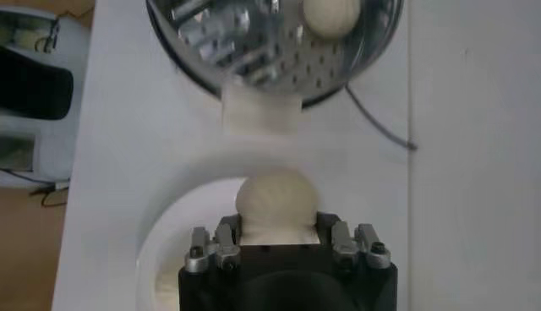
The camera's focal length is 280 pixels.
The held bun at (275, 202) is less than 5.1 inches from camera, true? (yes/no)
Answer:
no
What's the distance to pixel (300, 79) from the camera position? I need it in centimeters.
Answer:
36.3 centimeters
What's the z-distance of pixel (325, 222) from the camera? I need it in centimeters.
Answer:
20.7 centimeters
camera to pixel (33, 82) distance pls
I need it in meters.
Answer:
0.790 meters
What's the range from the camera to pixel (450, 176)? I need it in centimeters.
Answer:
46.5 centimeters
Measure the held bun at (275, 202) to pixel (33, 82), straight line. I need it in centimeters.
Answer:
92.9 centimeters
